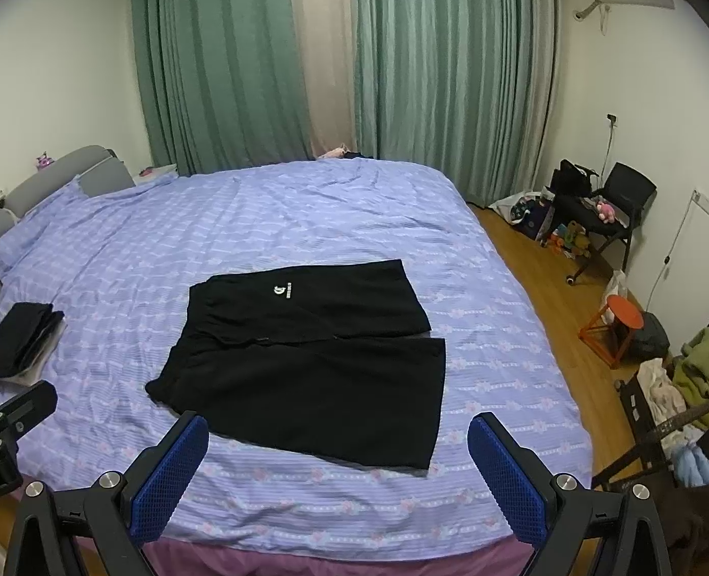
Question: Depth order question: does pixel (162, 460) come after pixel (129, 445) going away from the camera? (yes/no)
Answer: No

Question: Can you estimate how far pixel (311, 476) is from pixel (288, 258)?
Answer: 21.9 inches

Question: For this image, is pixel (565, 265) less than 100 inches away from the camera? (yes/no)
Answer: Yes

